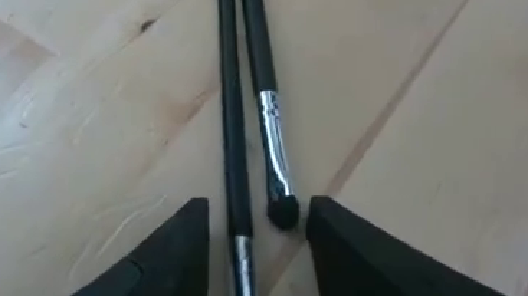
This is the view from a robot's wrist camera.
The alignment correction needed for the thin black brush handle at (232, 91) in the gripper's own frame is 0.007m to the left and 0.026m up.
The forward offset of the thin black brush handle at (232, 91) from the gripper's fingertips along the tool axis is 0.013m.
